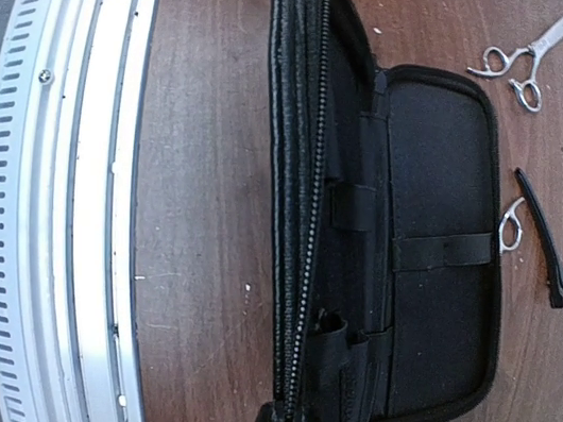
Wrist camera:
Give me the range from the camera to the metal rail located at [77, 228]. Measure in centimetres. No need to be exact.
Maybe 21 cm.
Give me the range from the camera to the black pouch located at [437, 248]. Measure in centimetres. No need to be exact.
Maybe 21 cm.
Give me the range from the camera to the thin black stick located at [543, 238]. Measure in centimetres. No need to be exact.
Maybe 23 cm.
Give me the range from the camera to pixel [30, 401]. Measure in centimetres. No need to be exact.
Maybe 20 cm.
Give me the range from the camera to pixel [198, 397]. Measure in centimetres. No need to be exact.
Maybe 21 cm.
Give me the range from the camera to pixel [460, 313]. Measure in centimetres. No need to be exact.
Maybe 22 cm.
